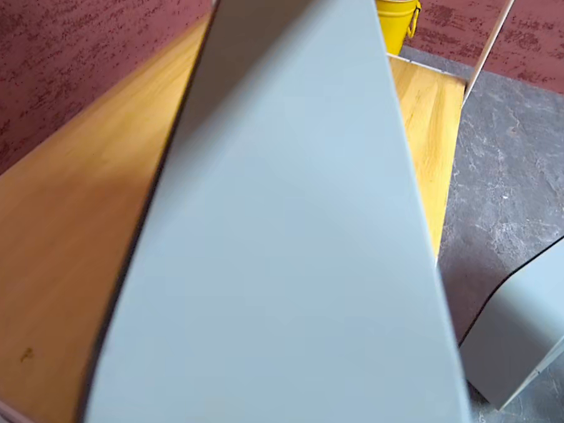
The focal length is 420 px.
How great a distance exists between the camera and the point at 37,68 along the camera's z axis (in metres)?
0.390

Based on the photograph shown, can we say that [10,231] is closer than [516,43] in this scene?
Yes

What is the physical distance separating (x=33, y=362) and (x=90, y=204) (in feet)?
0.225

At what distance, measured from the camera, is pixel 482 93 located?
24.45 inches

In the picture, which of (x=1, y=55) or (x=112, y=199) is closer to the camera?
(x=112, y=199)

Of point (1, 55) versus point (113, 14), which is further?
point (113, 14)

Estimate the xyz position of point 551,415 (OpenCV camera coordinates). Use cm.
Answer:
(20.0, 14.1, 33.4)

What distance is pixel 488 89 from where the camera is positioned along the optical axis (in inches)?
24.83

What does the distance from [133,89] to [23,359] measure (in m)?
0.154

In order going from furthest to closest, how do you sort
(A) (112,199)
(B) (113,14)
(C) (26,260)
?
(B) (113,14), (A) (112,199), (C) (26,260)

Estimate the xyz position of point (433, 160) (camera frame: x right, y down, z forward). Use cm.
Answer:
(8.6, -2.8, 24.5)

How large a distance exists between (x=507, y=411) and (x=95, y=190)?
1.065 ft

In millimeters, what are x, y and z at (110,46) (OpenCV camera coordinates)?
(-204, -184, 481)

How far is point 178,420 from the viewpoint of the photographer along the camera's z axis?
57 millimetres

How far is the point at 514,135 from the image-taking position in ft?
1.848

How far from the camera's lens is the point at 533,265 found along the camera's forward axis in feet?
0.934

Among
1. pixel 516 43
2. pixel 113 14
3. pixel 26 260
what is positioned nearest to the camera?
pixel 26 260

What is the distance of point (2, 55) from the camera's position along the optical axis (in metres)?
0.347

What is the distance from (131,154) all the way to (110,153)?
0.033 feet

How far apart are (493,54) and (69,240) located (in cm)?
75.2

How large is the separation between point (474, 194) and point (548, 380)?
192mm

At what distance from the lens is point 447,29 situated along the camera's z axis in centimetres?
71.8

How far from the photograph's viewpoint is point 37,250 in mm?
169
